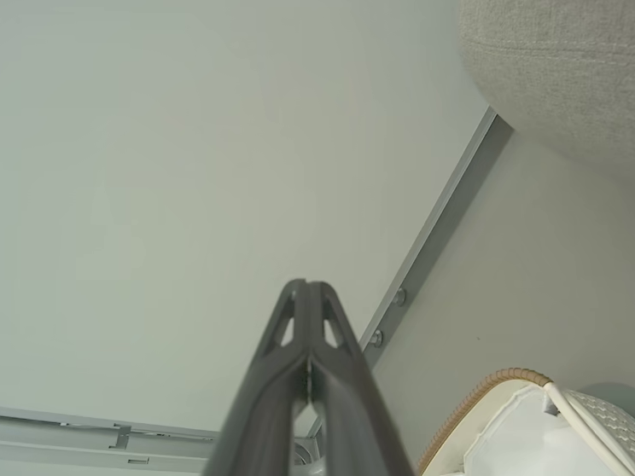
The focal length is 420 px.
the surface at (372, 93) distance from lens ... 24 inches.
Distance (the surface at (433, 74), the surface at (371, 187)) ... 7 inches.
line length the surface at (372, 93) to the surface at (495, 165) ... 10 inches.
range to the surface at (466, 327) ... 27 inches.
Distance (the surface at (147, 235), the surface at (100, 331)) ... 8 inches.
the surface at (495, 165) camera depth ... 28 inches.
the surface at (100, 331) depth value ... 27 inches.
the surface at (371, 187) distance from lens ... 27 inches.
